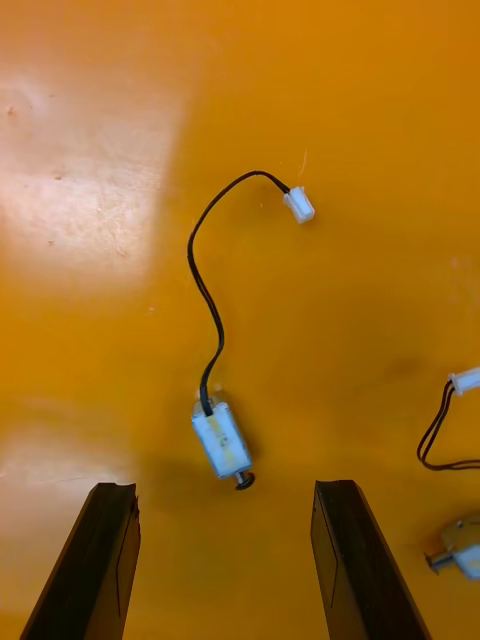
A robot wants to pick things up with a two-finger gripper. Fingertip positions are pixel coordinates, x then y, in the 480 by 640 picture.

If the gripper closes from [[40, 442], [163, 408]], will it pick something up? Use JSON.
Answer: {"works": false, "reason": "misses"}

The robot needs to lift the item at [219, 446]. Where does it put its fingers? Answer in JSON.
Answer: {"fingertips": [[171, 449], [276, 405]]}

